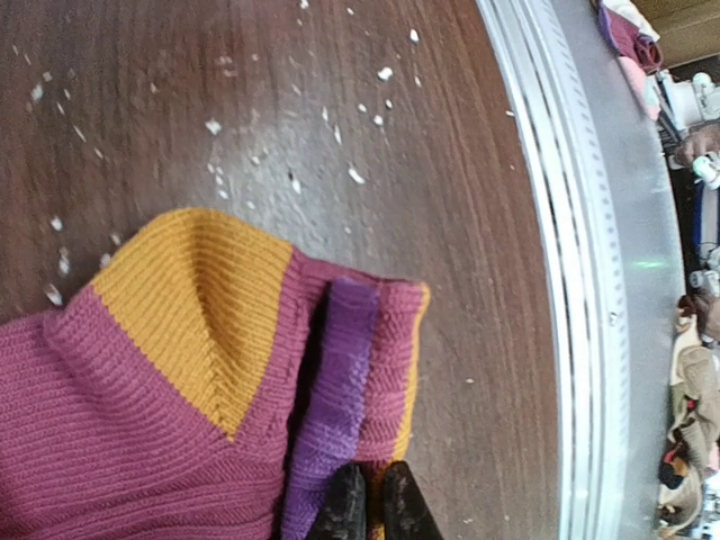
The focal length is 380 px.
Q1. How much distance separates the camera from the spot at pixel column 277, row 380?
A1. 8.8 cm

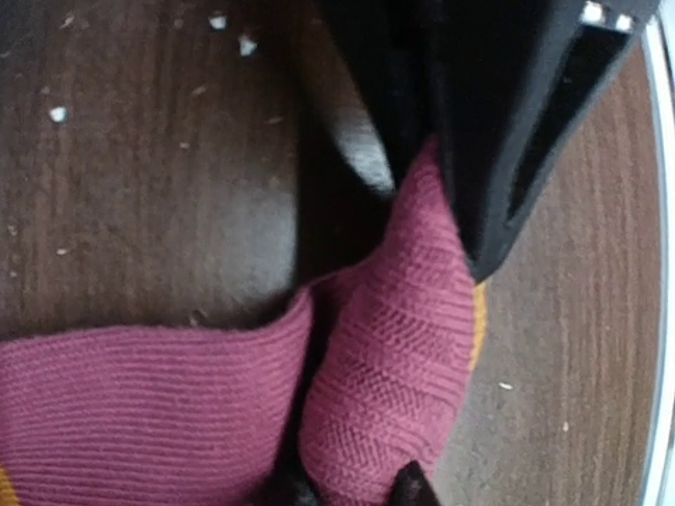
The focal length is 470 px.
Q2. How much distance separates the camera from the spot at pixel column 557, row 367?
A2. 13.4 cm

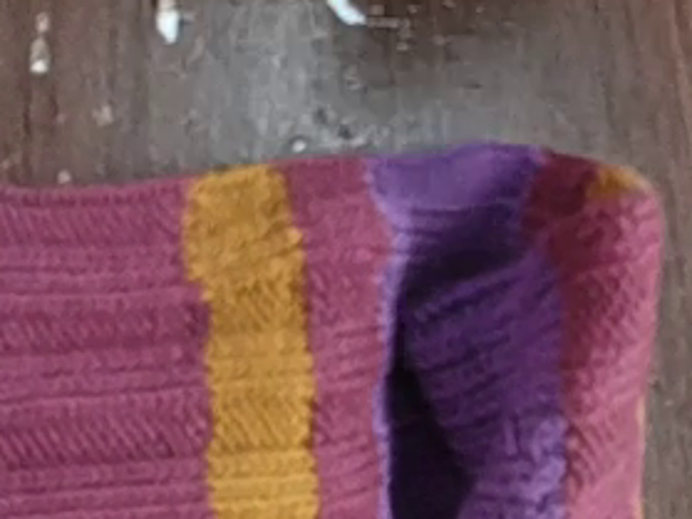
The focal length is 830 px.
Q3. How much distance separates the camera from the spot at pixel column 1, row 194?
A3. 7.7 cm

